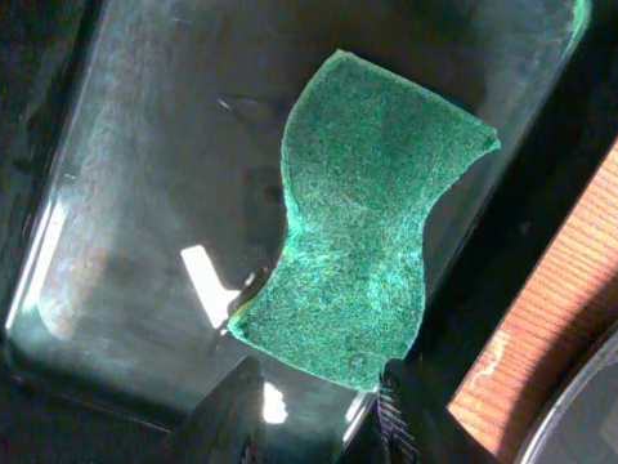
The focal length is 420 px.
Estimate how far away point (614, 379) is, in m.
0.206
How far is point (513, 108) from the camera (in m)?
0.171
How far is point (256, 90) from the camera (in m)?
0.164
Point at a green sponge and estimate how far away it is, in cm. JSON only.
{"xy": [359, 219], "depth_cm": 14.9}
